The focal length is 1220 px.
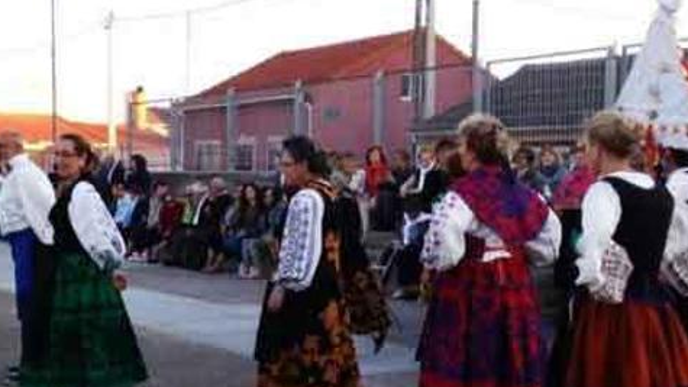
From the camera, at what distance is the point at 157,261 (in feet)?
63.7

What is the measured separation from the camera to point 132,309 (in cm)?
1314

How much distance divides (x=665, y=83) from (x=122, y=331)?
4.32m

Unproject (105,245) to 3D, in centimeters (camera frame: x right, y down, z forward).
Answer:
(-130, 28, 655)

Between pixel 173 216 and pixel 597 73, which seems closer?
pixel 597 73

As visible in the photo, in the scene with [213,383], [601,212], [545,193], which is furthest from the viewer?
[545,193]

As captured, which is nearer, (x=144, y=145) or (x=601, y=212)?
(x=601, y=212)

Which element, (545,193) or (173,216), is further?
(173,216)

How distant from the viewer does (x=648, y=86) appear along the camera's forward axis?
8.85 meters

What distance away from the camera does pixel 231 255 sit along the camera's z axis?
17.7 m

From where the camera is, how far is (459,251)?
599 cm

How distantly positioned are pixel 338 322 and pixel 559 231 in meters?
1.33

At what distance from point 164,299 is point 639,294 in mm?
9629

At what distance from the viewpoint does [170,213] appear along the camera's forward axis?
19555 millimetres

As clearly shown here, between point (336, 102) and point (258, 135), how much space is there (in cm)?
157

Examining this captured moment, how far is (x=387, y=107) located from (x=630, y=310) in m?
13.1

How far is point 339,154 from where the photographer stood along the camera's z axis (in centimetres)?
1722

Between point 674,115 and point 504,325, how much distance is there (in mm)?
3435

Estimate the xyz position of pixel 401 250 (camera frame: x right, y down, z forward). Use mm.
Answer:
(630, 619, 13392)

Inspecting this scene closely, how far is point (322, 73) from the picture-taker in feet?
145

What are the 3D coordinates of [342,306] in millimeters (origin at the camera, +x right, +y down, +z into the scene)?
(-8, 637, 6867)

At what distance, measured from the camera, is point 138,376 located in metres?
6.88

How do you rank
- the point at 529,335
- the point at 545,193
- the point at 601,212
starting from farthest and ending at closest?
the point at 545,193 → the point at 529,335 → the point at 601,212
